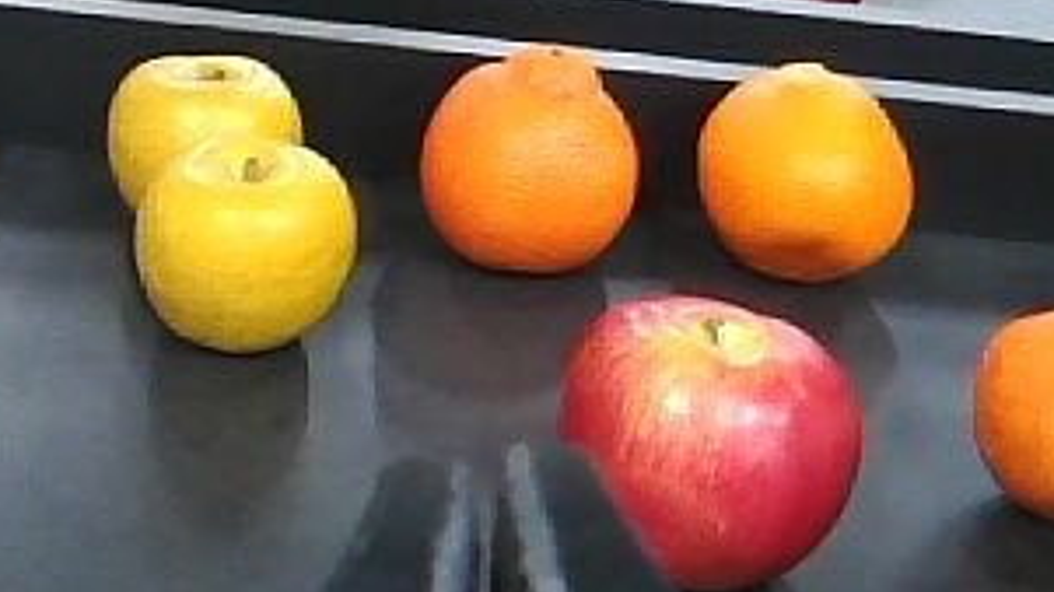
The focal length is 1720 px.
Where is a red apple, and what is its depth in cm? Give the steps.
Location: (719, 422)
Endpoints: (630, 302), (812, 547)
Size in pixels = sqrt((812 - 630)^2 + (547 - 302)^2) = 305 px
Real size ≈ 9.5 cm
Distance from the camera = focal length * real size / size in pixels = 1720 * 9.5 / 305 = 53.6 cm
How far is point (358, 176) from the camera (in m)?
0.801
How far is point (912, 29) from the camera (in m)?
0.913
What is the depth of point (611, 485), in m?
0.530
